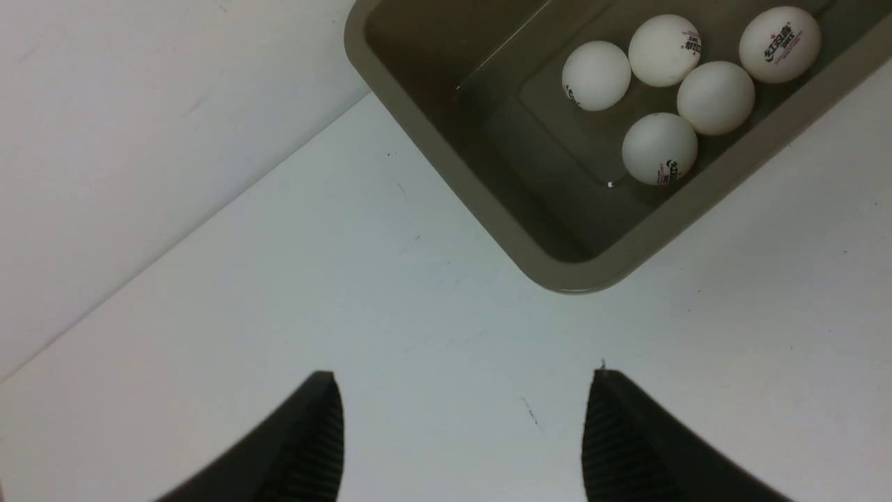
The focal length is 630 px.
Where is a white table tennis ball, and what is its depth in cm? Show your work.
Position in the image: (664, 46)
Edge pixels: (641, 26), (687, 74)
Apparent size = √((687 - 641)² + (74 - 26)²) = 66 px
Real size ≈ 3.8 cm
Depth = focal length × real size / apparent size = 630 × 3.8 / 66 = 36.3 cm
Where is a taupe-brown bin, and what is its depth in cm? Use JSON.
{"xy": [456, 60], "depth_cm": 40.9}
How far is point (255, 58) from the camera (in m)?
0.377
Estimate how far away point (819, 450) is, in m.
0.310
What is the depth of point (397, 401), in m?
0.391
